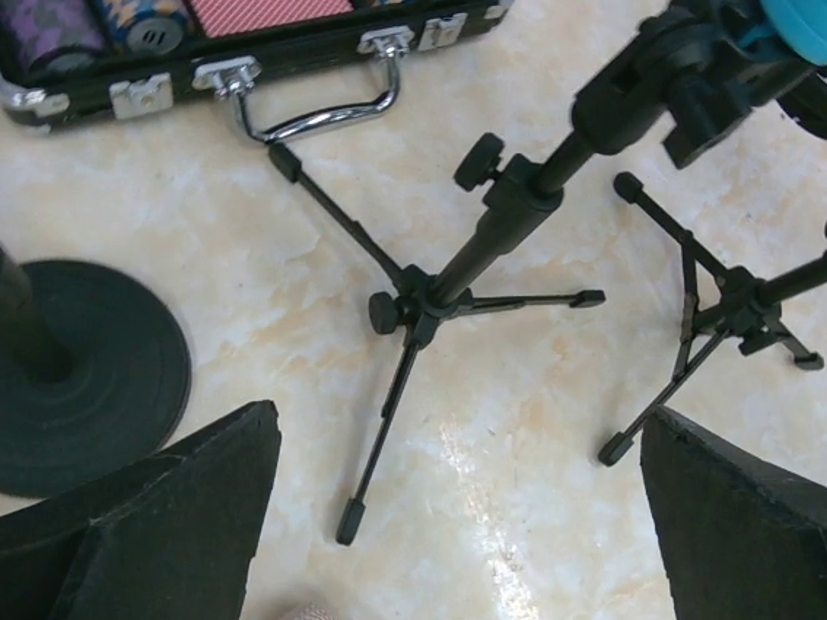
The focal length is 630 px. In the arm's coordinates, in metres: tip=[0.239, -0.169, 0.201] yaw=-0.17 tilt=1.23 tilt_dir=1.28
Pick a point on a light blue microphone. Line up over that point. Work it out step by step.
Light blue microphone: at (823, 19)
Spot straight below the gripper: (329, 496)
Offset right in the image ≈ 0.084 m
Offset up in the image ≈ 0.104 m
Image right, in the arm's axes = (cos(yaw), sin(yaw)) = (cos(-0.17), sin(-0.17)) = (0.986, -0.169)
Image up, in the arm's axes = (-sin(yaw), cos(yaw)) = (0.169, 0.986)
Move = offset right × image right + offset up × image up = 0.084 × (0.986, -0.169) + 0.104 × (0.169, 0.986) = (0.100, 0.088) m
Target = tip + move = (0.239, -0.169) + (0.100, 0.088) = (0.339, -0.081) m
Length of the move = √(0.100² + 0.088²) = 0.133 m
Lined up already (within 0.02 m)? 0.133 ≥ 0.02, so no
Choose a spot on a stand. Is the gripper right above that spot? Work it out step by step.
Stand: at (50, 369)
Spot straight below the gripper: (329, 496)
Offset right in the image ≈ -0.124 m
Offset up in the image ≈ 0.042 m
Image right, in the arm's axes = (cos(yaw), sin(yaw)) = (cos(-0.17), sin(-0.17)) = (0.986, -0.169)
Image up, in the arm's axes = (-sin(yaw), cos(yaw)) = (0.169, 0.986)
Move = offset right × image right + offset up × image up = -0.124 × (0.986, -0.169) + 0.042 × (0.169, 0.986) = (-0.115, 0.062) m
Target = tip + move = (0.239, -0.169) + (-0.115, 0.062) = (0.124, -0.107) m
Length of the move = √((-0.115)² + 0.062²) = 0.131 m
Lined up (within 0.02 m)? 0.131 ≥ 0.02, so no
